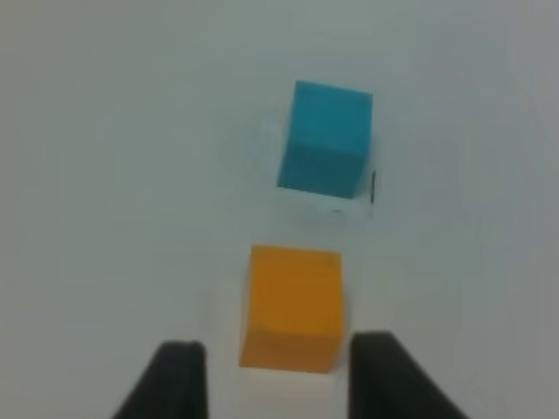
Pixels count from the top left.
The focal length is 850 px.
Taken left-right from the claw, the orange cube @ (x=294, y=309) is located 2.5 cm right.
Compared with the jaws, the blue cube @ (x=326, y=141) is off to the right.
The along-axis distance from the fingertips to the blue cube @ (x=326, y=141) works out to 28.2 cm.
